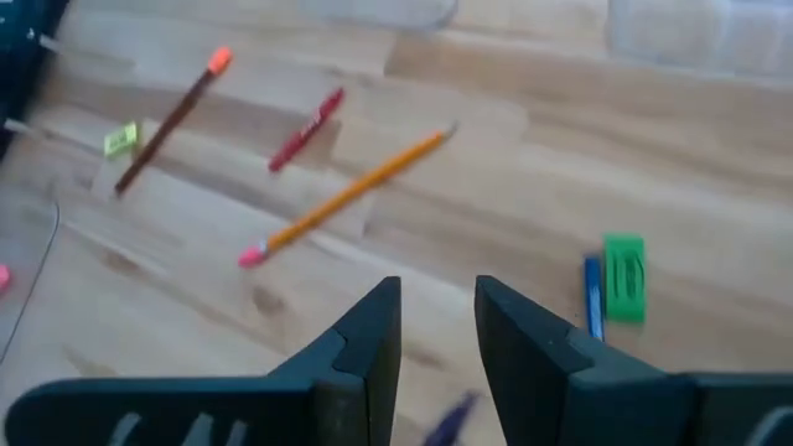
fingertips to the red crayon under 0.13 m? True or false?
false
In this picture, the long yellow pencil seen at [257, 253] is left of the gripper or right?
Left!
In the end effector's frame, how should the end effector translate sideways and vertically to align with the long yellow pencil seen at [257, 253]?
You'd move 0.131 m to the left and 0.081 m down.
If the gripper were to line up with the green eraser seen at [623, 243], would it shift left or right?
Easy: right.
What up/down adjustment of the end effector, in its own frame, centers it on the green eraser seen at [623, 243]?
The gripper's vertical error to the green eraser seen at [623, 243], expressed in its own frame, is 0.035 m down.
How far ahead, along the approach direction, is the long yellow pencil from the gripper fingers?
Roughly 0.201 m ahead of the tips.
